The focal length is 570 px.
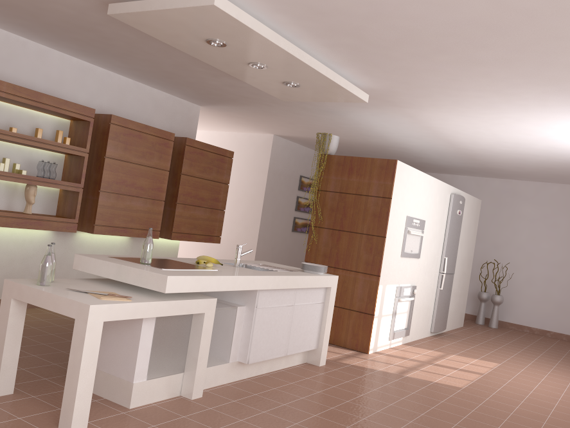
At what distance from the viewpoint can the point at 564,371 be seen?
6.41 metres

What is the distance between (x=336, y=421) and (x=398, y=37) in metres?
2.50

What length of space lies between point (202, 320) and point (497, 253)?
735 centimetres

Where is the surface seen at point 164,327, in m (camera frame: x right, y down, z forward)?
(-0.73, 0.69, 3.46)

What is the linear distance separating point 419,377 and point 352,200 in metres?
1.92

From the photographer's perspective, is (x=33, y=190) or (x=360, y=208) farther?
(x=360, y=208)

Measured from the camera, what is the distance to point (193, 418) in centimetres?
331

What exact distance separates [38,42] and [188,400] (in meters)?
3.65

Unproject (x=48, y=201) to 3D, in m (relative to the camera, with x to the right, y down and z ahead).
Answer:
(-2.28, -0.12, 5.56)

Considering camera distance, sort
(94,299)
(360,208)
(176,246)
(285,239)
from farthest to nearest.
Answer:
(285,239)
(176,246)
(360,208)
(94,299)

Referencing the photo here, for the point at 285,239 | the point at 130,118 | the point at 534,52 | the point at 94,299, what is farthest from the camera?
the point at 285,239

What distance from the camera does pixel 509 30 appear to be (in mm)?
3300

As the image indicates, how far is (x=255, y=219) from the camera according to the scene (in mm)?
8761

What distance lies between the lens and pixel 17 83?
17.2 ft

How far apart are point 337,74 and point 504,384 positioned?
326 cm

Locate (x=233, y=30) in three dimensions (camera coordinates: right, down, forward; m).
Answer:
(-0.33, -1.17, 3.66)

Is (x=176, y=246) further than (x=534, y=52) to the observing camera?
Yes

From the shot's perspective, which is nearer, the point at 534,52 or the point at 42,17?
the point at 534,52

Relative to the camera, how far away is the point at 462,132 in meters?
6.42

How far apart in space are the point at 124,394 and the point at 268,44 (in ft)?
7.83

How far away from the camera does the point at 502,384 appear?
5288 millimetres

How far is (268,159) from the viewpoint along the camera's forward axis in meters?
8.74

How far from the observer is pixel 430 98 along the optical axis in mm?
5130
